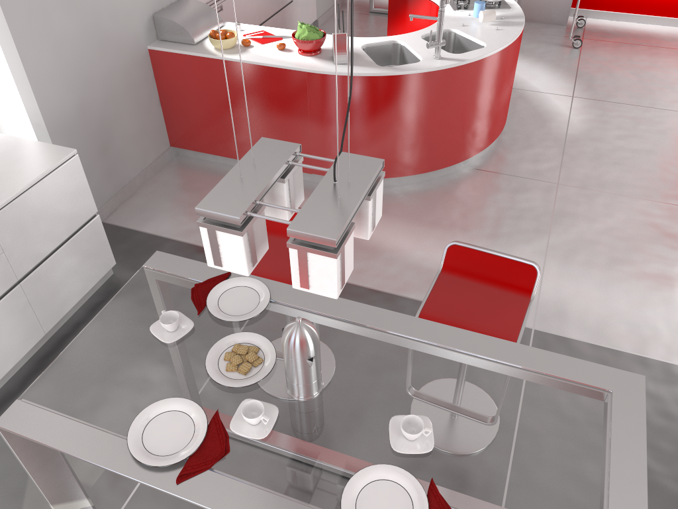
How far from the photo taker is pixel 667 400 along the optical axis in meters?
2.85

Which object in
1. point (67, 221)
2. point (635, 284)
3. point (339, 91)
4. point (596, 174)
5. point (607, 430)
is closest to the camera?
point (607, 430)

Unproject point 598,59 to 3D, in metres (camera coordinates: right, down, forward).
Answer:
(2.63, -1.97, 5.95)

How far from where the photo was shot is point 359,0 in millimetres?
7464

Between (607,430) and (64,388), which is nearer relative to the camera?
(607,430)

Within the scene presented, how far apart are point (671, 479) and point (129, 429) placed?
89.4 inches

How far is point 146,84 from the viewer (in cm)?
416

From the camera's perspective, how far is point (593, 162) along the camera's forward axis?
448cm

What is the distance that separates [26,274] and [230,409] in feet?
5.88

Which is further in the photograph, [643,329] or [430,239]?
[430,239]

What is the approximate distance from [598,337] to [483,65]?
192cm

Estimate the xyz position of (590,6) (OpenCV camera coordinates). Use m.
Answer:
(2.91, -2.87, 6.81)

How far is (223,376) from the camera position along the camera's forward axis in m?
1.75

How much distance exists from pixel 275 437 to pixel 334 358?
32cm

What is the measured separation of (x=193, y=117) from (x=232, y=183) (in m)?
3.33

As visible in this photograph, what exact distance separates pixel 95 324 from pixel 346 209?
3.82ft

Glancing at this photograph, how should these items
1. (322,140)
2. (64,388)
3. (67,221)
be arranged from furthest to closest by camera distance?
(322,140) → (67,221) → (64,388)

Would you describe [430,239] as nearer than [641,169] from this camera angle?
Yes

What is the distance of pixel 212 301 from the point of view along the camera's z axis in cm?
198

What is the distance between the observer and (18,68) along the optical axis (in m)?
3.19

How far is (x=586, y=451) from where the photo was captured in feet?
5.09

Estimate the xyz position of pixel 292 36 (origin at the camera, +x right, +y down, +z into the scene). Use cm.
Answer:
(-30, -144, 389)

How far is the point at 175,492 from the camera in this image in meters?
1.48
